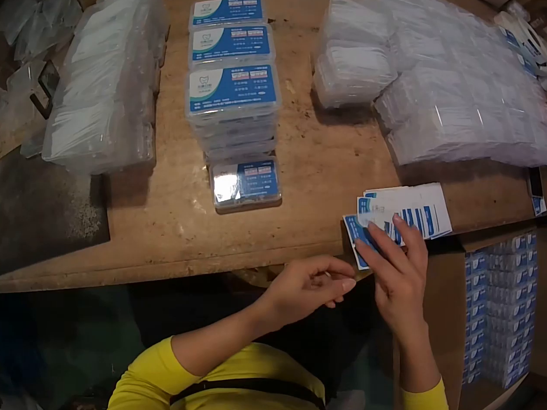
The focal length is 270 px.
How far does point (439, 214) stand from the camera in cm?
35.0

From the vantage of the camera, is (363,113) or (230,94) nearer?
(230,94)

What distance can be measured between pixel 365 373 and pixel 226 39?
1209mm

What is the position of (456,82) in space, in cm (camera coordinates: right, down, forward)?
(22.5, -16.8, 25.8)

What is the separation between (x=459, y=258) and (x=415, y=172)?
29.0 centimetres

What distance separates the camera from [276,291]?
0.837 ft

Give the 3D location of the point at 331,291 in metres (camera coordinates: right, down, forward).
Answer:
(0.057, 0.086, 0.251)

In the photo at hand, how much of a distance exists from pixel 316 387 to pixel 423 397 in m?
0.182

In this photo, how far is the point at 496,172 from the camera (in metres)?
0.403

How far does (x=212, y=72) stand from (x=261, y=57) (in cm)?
4.8

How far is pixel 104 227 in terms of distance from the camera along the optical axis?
28.8 centimetres

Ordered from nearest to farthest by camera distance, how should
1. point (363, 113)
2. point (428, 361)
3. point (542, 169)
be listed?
point (428, 361) → point (363, 113) → point (542, 169)

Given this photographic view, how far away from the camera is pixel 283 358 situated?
1.114ft

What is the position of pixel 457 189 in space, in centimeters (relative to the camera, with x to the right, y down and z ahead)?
(31.1, -3.5, 37.7)

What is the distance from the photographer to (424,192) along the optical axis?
0.350 meters

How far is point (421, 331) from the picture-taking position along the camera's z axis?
244mm

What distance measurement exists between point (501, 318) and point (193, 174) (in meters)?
0.934

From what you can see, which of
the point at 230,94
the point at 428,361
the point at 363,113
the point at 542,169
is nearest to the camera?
the point at 230,94

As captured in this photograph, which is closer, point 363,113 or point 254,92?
point 254,92

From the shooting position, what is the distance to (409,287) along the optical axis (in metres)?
0.241

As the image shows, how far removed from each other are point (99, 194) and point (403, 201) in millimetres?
412

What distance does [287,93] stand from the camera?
1.158 ft

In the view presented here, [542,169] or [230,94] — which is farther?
[542,169]
